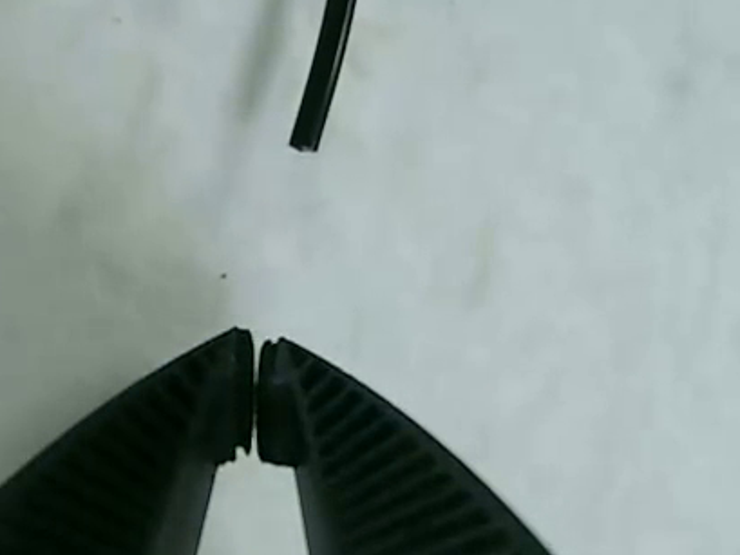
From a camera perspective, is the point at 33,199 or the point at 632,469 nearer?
the point at 33,199

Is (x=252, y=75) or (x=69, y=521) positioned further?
(x=252, y=75)

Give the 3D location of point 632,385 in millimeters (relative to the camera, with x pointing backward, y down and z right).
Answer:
(-166, 21, 50)

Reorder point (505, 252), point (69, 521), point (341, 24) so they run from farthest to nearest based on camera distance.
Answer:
1. point (505, 252)
2. point (341, 24)
3. point (69, 521)

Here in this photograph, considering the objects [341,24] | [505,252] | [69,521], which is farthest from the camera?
[505,252]

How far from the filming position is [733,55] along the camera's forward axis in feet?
0.556

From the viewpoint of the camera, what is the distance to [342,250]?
152mm

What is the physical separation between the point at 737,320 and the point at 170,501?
4.81 inches

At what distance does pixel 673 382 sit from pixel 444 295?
0.049m

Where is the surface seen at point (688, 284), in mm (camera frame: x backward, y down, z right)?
(-168, 1, 61)

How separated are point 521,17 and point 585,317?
0.058 m

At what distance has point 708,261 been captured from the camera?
169 millimetres

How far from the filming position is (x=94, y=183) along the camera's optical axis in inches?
5.56

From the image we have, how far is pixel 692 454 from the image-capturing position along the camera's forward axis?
0.169 meters

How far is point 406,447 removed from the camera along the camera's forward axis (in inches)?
4.14

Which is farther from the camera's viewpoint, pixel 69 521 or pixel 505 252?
pixel 505 252

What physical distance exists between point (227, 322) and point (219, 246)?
0.045 feet

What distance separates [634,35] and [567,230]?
40mm

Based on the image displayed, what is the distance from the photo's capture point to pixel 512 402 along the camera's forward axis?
160 mm

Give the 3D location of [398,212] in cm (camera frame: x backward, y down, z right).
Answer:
(-15.4, -1.2, 0.5)

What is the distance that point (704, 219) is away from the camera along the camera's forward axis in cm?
16.9

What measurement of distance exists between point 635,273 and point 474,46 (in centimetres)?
5.4

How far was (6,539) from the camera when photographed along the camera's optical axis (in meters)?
0.085
